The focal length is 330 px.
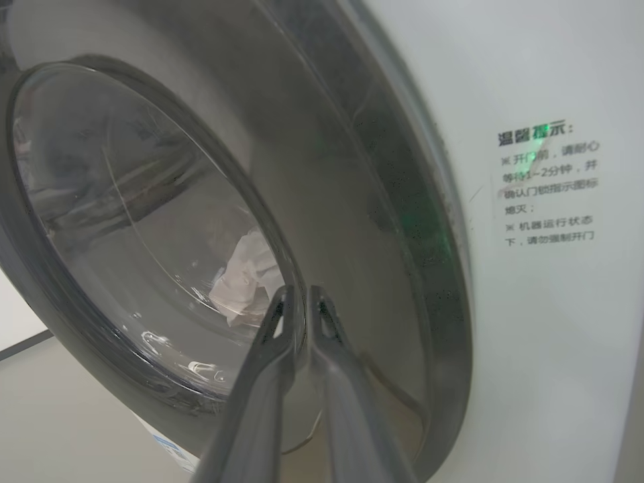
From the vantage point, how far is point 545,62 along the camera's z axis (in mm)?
96

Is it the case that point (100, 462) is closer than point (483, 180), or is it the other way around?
point (483, 180)

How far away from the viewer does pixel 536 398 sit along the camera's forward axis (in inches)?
5.98

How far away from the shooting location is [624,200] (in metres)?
0.11

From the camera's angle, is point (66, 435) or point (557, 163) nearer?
point (557, 163)

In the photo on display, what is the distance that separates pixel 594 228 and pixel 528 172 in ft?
0.09

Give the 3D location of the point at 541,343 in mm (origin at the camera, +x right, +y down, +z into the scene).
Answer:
(89, 41, 138)

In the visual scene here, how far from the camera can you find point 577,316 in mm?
127

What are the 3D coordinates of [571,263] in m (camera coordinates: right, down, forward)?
(0.087, 0.008, 0.119)

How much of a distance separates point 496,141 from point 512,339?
8.3cm

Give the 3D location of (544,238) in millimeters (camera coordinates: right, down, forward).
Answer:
(77, -1, 119)

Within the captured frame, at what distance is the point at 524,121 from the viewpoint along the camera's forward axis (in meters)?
0.10

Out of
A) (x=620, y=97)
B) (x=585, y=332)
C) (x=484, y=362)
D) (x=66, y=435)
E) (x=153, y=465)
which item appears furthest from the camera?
(x=66, y=435)

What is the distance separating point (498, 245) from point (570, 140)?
0.135ft

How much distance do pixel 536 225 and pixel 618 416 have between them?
96 millimetres

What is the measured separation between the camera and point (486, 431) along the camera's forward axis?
0.17 metres

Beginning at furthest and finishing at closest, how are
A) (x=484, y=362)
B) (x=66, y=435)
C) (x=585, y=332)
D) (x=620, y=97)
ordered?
(x=66, y=435) → (x=484, y=362) → (x=585, y=332) → (x=620, y=97)

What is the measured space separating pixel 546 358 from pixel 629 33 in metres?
0.12

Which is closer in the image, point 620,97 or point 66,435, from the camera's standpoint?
point 620,97

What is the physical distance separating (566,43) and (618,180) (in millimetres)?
44

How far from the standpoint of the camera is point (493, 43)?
0.10 meters

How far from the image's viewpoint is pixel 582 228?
0.371 feet

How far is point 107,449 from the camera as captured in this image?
648 millimetres
